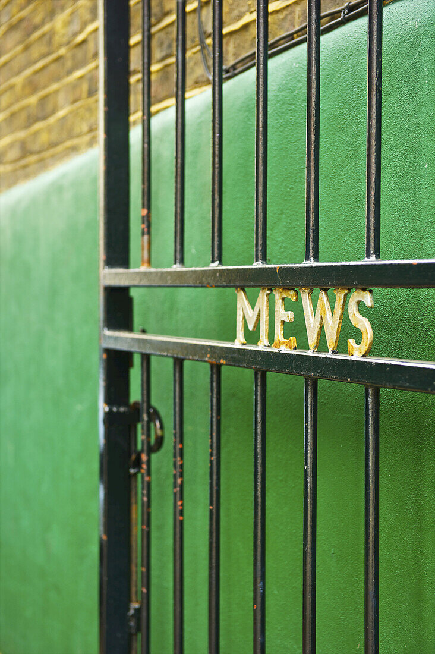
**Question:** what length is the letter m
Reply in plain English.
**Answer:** In the real world, the longest dimension of the letter m is about 0.08m.

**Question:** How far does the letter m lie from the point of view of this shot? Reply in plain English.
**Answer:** Measured from the camera, the letter m is 1.31m away.

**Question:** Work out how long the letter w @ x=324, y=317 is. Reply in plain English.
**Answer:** Along its longest axis, the letter w @ x=324, y=317 measures 0.07m.

